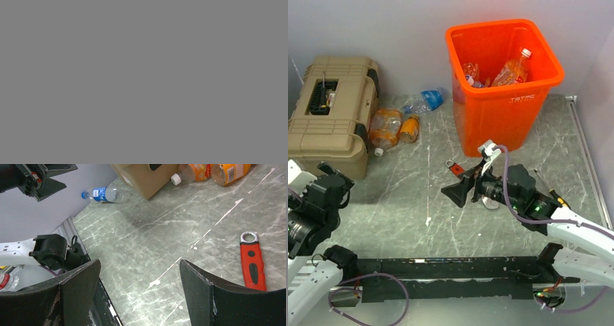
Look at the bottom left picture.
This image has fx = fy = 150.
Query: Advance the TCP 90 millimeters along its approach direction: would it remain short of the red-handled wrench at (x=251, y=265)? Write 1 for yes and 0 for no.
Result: 0
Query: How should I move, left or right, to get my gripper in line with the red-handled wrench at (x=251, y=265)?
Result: right
